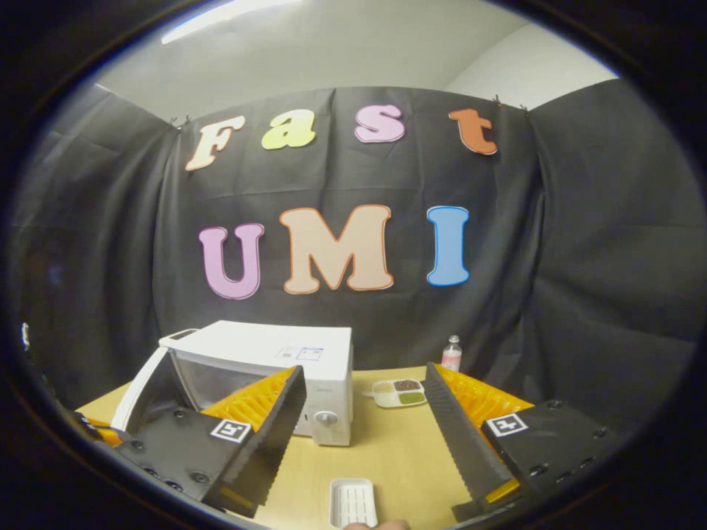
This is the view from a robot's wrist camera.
From this vantage point, how far off is the spot at pixel (x=224, y=117) (centimetres)? Digits only. 79.6
Can you tell how far the spot at pixel (x=277, y=308) is from the camera (centimetres)? Digits only. 81.1
From the camera's point of view, is the spot at pixel (x=449, y=168) more than 52 cm away? (yes/no) yes
Which is the more faraway one, the spot at pixel (x=182, y=380) or the spot at pixel (x=483, y=416)? spot at pixel (x=182, y=380)
Which one is closer to the lens, the spot at pixel (x=535, y=269) or the spot at pixel (x=250, y=424), in this image? spot at pixel (x=250, y=424)
